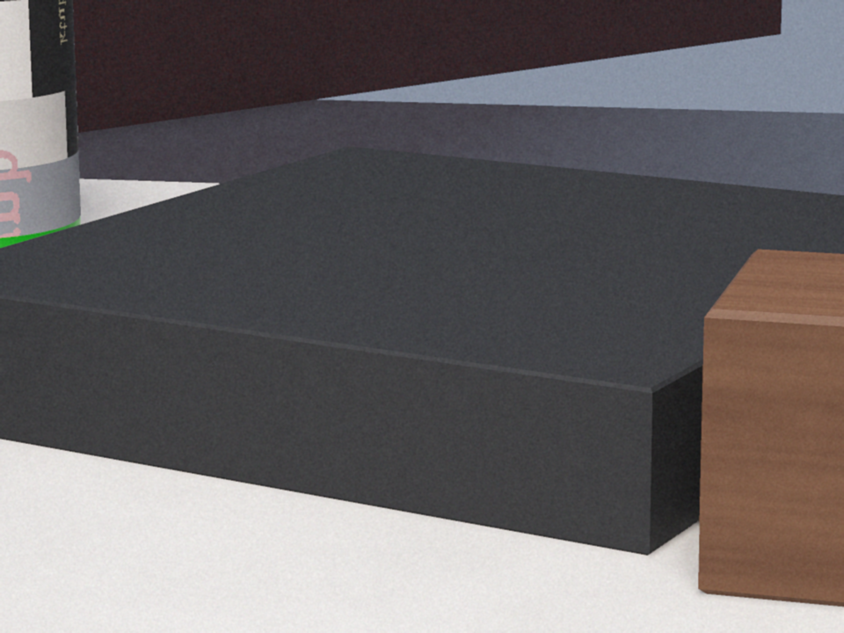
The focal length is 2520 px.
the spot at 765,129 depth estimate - 196.4 inches
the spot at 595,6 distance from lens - 232.3 inches
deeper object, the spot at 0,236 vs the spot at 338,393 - the spot at 0,236
